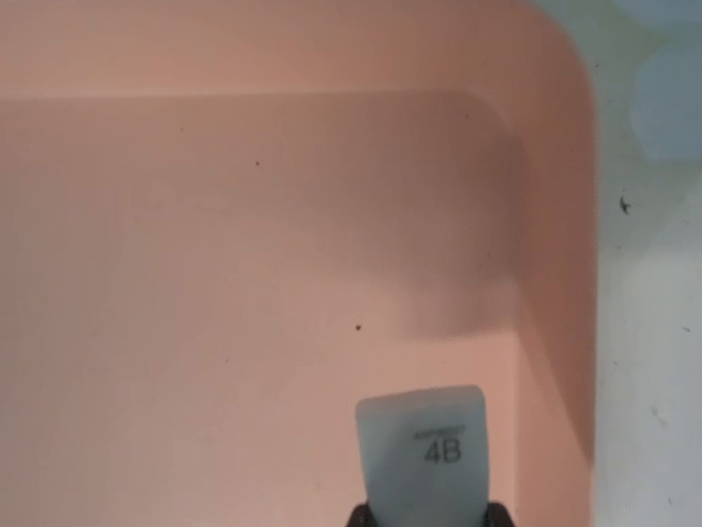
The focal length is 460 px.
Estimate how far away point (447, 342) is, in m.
0.15
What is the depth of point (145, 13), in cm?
13.3
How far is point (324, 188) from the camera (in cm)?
14.0
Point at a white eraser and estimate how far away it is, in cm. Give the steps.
Position in the image: (424, 452)
Edges: (375, 518), (486, 506)
Size in pixels = sqrt((486 - 375)^2 + (518 - 506)^2) = 112 px
Physical size ≈ 2.1 cm
Depth = focal length * physical size / size in pixels = 460 * 2.1 / 112 = 8.6 cm
